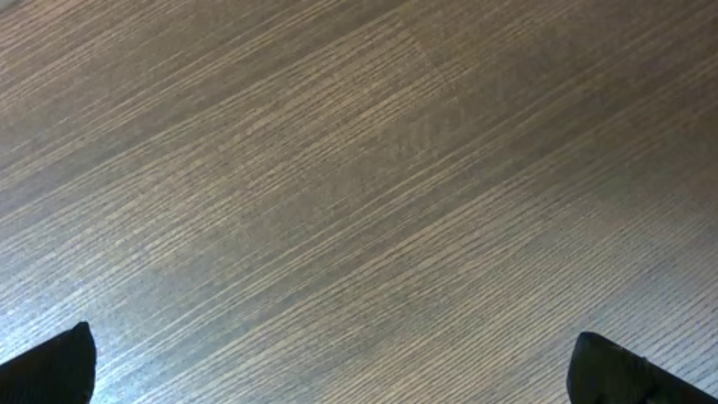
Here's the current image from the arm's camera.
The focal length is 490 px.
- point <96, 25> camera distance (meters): 0.287
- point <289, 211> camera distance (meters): 0.280
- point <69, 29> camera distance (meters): 0.286
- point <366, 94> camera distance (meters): 0.286
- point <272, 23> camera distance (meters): 0.288
